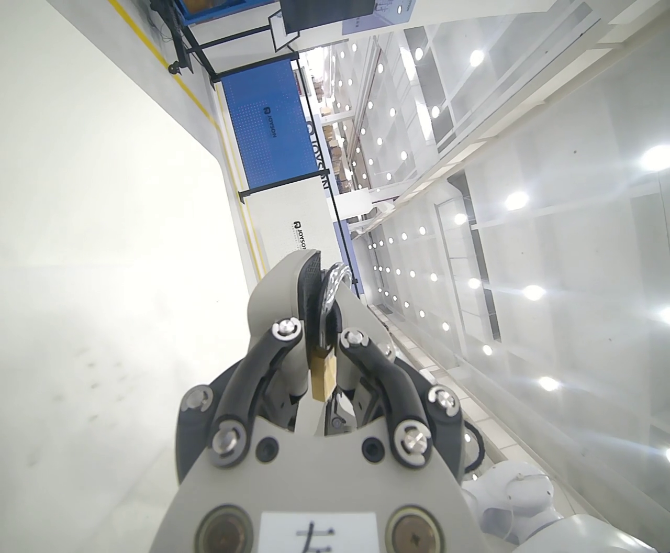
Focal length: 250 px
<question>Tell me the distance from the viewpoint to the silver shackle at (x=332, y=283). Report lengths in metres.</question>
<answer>0.11 meters</answer>
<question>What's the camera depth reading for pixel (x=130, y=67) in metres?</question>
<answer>1.33 meters</answer>
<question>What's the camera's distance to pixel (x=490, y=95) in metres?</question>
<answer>3.59 meters</answer>
